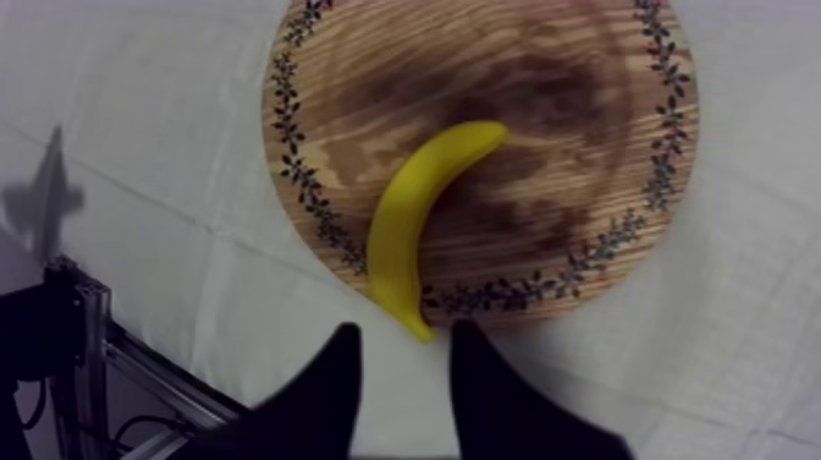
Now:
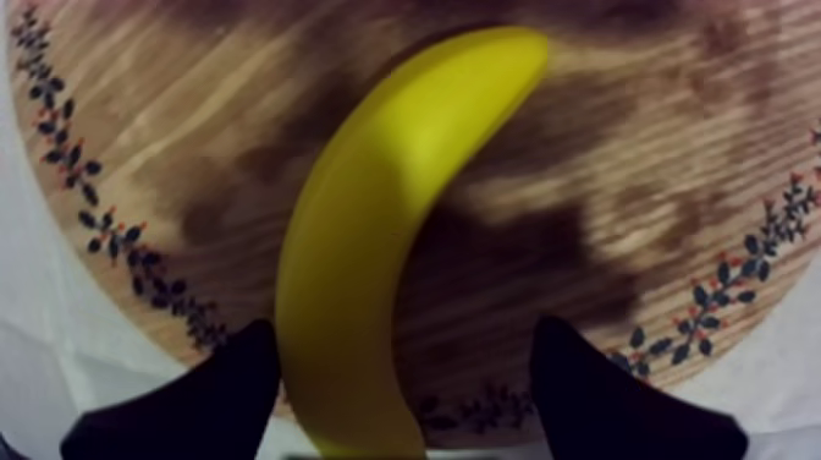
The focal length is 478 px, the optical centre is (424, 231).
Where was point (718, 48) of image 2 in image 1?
[592, 143]
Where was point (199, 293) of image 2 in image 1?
[334, 207]
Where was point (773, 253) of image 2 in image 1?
[616, 247]
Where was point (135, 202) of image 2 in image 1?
[317, 158]
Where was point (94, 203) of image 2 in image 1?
[294, 153]
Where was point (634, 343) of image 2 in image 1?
[535, 278]
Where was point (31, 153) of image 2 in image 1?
[264, 120]
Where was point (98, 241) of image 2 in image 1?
[288, 171]
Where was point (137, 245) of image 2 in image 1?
[310, 178]
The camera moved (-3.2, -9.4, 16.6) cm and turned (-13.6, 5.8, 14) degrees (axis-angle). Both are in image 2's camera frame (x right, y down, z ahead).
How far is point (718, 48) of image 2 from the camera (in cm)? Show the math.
Same point in image 1: (592, 143)
Lens distortion: too large to triangulate
Depth ~ 11.3 cm
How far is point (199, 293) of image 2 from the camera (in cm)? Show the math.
Same point in image 1: (334, 207)
Lens distortion: too large to triangulate
Depth ~ 14.7 cm
